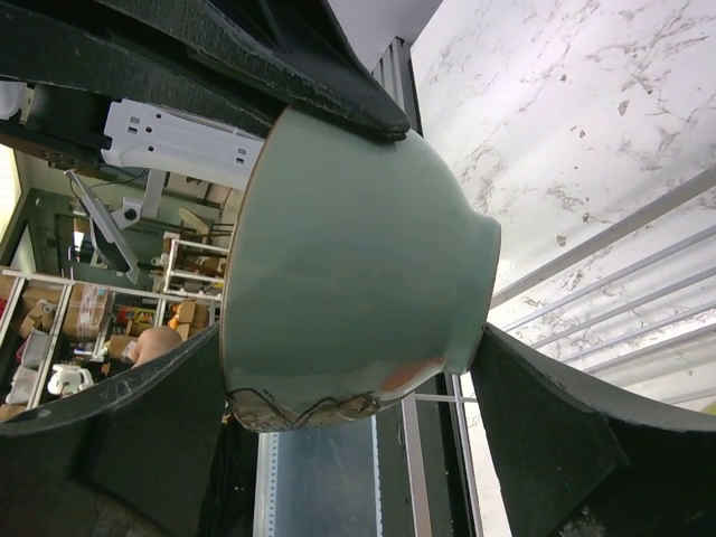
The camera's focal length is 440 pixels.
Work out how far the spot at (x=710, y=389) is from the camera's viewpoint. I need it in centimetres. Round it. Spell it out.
Twenty-four centimetres
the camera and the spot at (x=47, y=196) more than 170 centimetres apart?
Yes
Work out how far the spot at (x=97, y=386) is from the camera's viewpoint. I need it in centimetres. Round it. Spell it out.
Nine centimetres
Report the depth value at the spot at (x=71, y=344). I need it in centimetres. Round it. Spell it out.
Three hundred forty-four centimetres
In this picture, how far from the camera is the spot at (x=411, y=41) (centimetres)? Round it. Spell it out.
Seventy-one centimetres
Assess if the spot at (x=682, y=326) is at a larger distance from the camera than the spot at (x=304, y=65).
Yes
